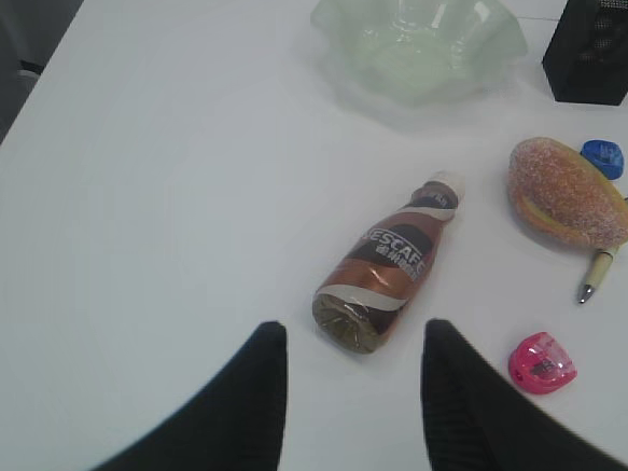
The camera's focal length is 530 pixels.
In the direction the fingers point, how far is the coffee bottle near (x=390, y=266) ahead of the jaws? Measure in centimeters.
21.6
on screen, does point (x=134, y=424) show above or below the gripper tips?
below
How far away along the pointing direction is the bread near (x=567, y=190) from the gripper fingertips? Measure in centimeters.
29.0
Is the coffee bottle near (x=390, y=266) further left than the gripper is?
nope
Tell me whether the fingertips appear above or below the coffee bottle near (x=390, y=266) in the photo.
below
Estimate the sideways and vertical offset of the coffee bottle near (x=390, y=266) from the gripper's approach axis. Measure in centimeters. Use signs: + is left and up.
[-2.7, -8.3]
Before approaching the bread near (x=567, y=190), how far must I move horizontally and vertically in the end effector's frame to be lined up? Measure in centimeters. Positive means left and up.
[-16.6, -5.3]
